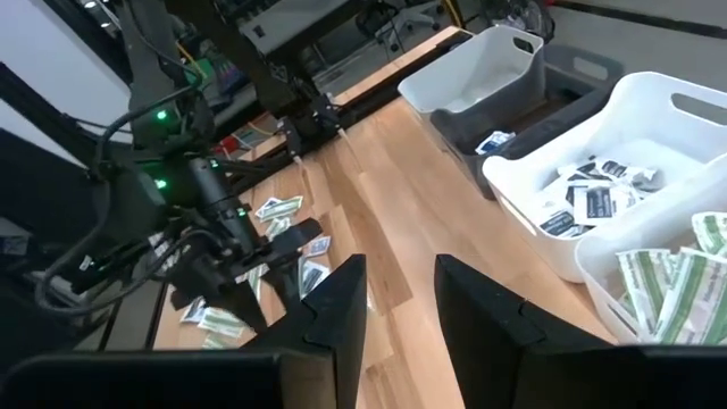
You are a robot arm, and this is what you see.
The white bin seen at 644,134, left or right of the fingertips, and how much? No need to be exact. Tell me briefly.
Roughly 29 cm to the right.
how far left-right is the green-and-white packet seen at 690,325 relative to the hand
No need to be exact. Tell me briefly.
21 cm to the right or so.
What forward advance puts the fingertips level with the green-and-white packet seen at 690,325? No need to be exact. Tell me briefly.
Estimated 11 cm.
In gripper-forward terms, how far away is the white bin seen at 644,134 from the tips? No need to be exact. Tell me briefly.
Roughly 30 cm ahead of the tips.
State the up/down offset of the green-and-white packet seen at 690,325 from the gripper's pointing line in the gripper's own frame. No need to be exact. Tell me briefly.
Shift 11 cm down to line up.
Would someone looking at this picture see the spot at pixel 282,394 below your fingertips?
Yes.
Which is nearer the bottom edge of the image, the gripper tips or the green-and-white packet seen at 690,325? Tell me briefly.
The green-and-white packet seen at 690,325 is nearer the bottom of the image than the gripper tips.
